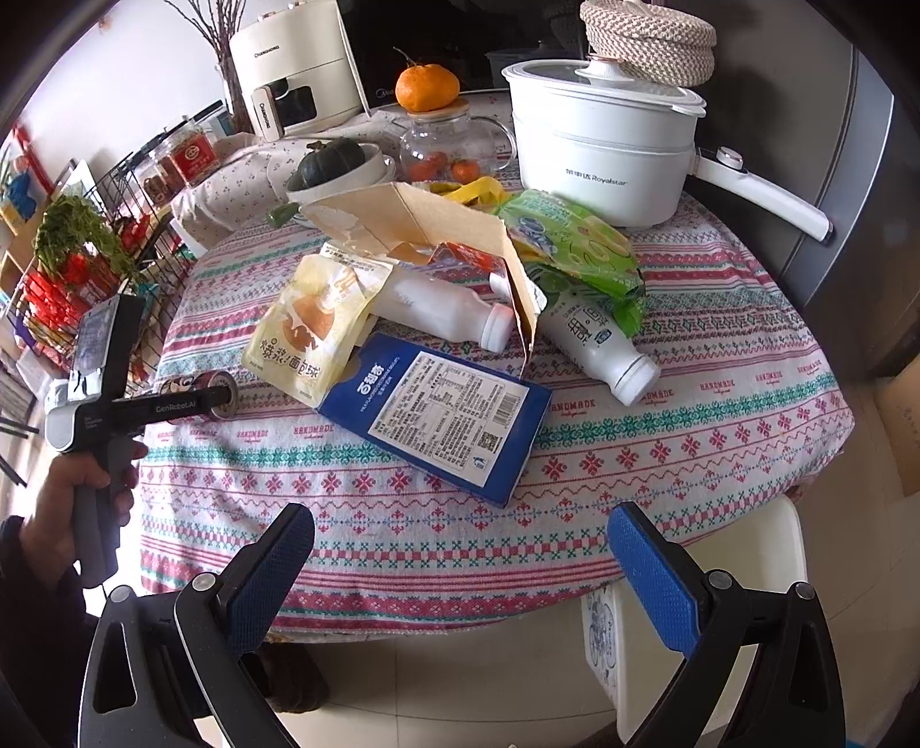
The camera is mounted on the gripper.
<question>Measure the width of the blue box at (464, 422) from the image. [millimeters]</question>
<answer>Approximately 86 mm.</answer>
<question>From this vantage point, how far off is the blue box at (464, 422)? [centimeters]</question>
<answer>About 24.3 cm from the camera.</answer>
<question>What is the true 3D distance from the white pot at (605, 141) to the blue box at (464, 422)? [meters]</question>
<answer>0.295 m or so.</answer>
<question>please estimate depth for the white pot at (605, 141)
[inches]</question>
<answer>Estimated at 9.8 in.</answer>
